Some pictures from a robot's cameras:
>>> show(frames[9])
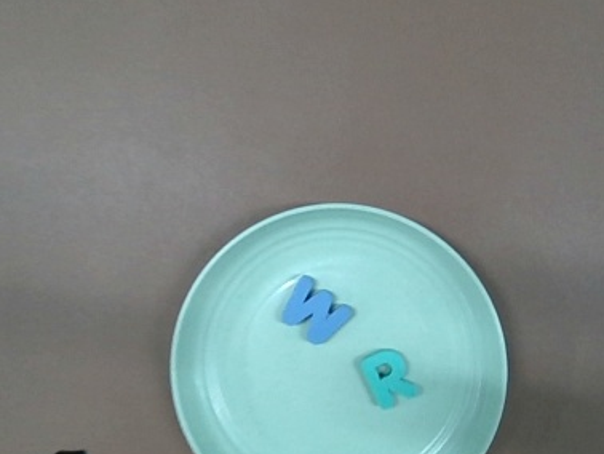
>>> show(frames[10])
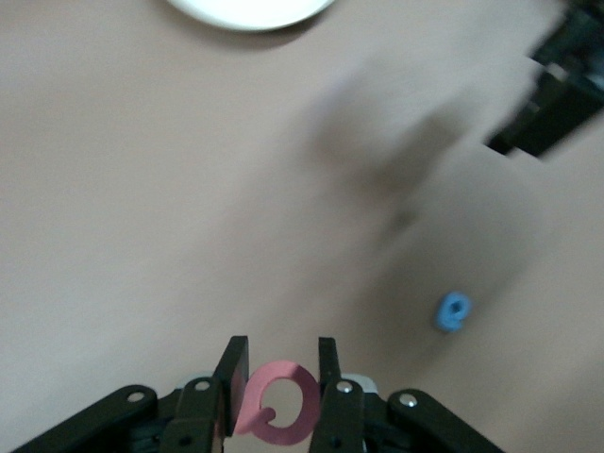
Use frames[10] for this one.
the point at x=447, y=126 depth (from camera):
368 mm
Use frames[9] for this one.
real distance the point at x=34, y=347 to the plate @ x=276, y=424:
169 mm
